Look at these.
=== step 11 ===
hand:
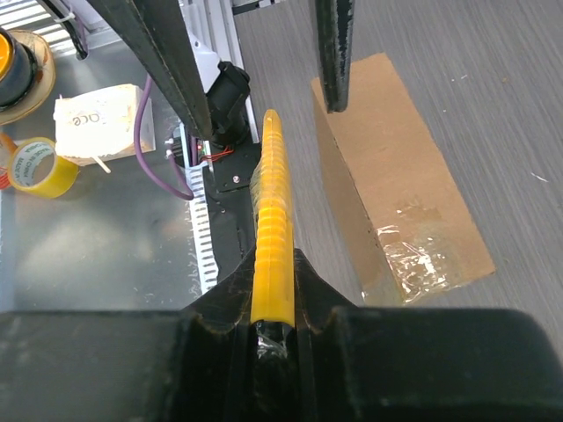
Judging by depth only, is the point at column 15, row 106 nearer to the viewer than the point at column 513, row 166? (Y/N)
N
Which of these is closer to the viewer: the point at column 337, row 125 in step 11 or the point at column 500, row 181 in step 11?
point at column 337, row 125 in step 11
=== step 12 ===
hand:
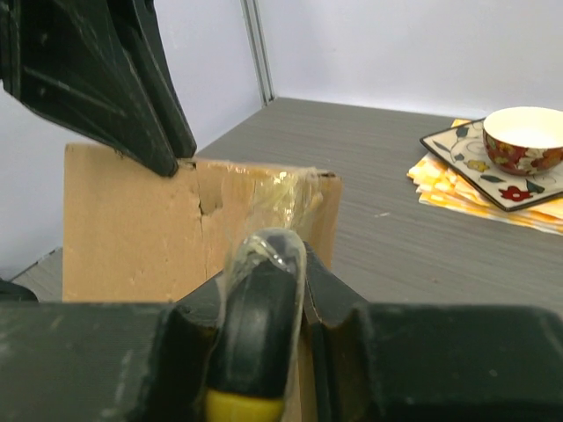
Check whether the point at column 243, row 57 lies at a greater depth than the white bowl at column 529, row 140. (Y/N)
Y
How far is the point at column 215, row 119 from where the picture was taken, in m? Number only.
0.841
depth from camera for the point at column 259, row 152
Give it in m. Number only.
0.694
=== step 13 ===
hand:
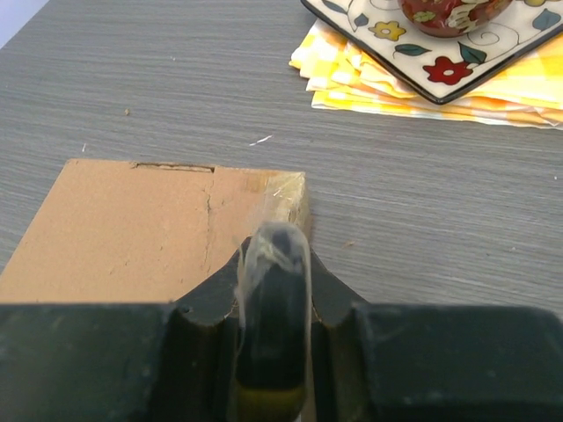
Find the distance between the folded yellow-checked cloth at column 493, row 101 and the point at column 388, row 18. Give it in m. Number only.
0.142
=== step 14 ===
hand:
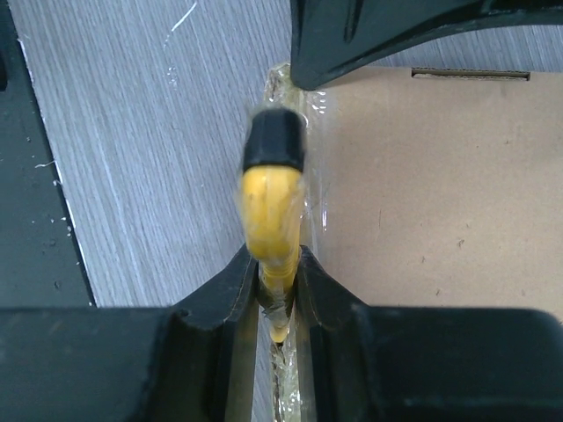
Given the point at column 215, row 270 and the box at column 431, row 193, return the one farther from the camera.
point at column 215, row 270
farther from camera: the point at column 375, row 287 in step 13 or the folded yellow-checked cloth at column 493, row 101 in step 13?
folded yellow-checked cloth at column 493, row 101 in step 13
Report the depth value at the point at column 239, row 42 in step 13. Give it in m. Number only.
0.395
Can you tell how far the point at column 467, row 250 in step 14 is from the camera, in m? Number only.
0.168
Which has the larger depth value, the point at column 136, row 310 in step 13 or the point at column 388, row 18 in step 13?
point at column 388, row 18 in step 13
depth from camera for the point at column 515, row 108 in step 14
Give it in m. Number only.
0.168
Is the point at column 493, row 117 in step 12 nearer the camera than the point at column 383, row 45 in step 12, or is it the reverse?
point at column 493, row 117 in step 12
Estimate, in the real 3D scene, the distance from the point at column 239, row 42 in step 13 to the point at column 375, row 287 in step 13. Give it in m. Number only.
0.315
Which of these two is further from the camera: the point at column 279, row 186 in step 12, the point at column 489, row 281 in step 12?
point at column 489, row 281 in step 12
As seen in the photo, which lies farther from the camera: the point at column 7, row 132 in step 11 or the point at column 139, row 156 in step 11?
point at column 7, row 132 in step 11
